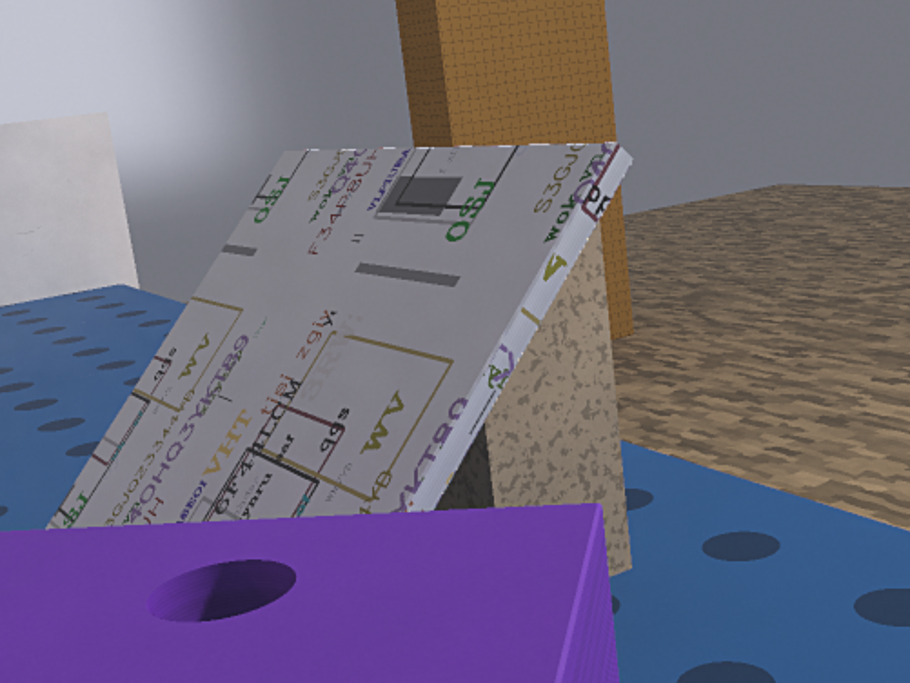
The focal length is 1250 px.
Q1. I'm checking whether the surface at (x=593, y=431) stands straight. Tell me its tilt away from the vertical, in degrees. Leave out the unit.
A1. 0

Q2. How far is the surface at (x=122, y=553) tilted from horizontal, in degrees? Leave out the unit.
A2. 0

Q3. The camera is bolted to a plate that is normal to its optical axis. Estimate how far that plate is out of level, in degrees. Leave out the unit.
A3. 78

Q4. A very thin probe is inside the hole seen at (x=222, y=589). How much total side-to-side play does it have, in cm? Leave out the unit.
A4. 1.7

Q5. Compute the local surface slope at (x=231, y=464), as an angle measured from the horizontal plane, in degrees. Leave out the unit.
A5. 46

